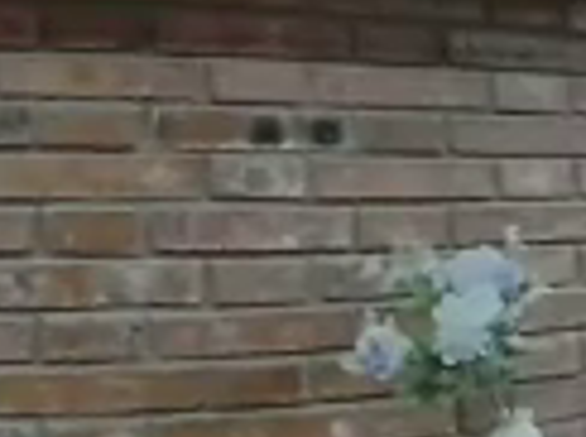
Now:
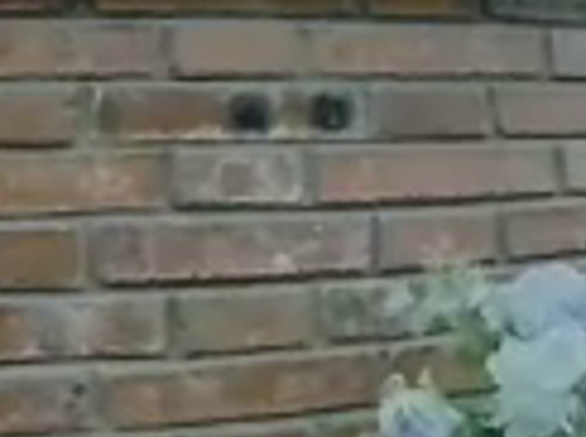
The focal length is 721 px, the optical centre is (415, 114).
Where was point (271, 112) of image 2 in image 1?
[283, 130]
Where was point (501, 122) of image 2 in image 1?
[454, 143]
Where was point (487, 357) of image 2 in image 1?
[432, 308]
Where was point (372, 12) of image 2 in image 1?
[359, 57]
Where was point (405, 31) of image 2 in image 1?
[384, 72]
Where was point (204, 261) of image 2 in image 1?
[231, 238]
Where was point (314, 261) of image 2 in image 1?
[311, 241]
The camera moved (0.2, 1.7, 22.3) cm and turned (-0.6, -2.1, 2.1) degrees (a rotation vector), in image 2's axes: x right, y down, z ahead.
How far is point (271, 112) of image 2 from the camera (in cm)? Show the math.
Same point in image 1: (283, 130)
Lens distortion: small
With the camera's turn undone = (283, 130) rotated by (0.6, 2.1, -2.1) degrees = (311, 127)
Disparity in x = 311 − 271 = 40 px
Pixels from centre = 311 − 415 = -104 px
Depth = (focal length × move right − pixels from centre × move ahead) ÷ disparity = (721 × 0.2 − (-104) × 22.3) ÷ 40 = (144.2 − (-2319.2)) ÷ 40 = 2463.4 ÷ 40 = 61.6 cm
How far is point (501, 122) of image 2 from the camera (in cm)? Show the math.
Same point in image 1: (454, 143)
Lens distortion: small
With the camera's turn undone = (454, 143) rotated by (0.6, 2.1, -2.1) degrees = (481, 134)
Disparity in x = 481 − 501 = -20 px
Pixels from centre = 481 − 415 = 66 px
Depth = (focal length × move right − pixels from centre × move ahead) ÷ disparity = (721 × 0.2 − 66 × 22.3) ÷ (-20) = (144.2 − 1471.8) ÷ (-20) = -1327.6 ÷ (-20) = 66.4 cm
